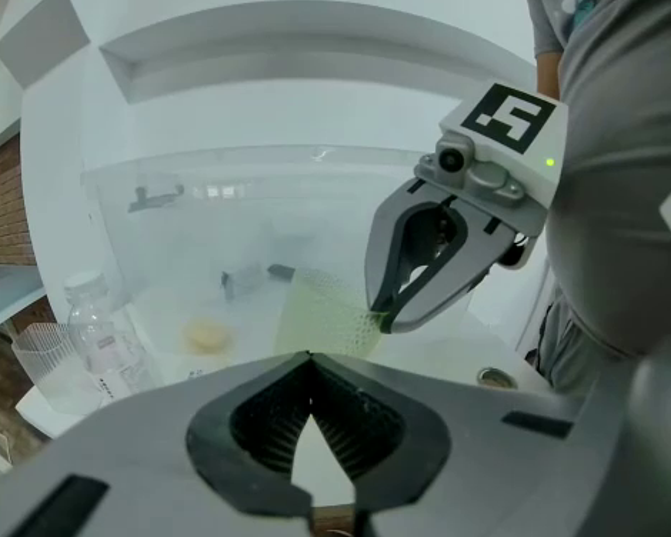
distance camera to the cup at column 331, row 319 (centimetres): 13.0
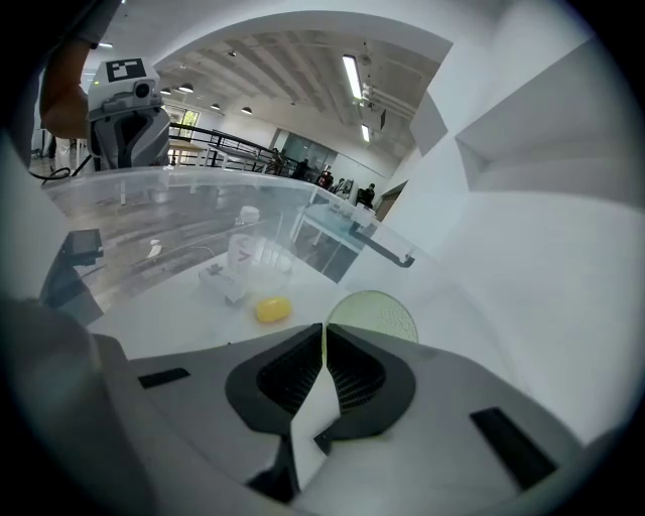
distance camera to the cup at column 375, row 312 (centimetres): 13.0
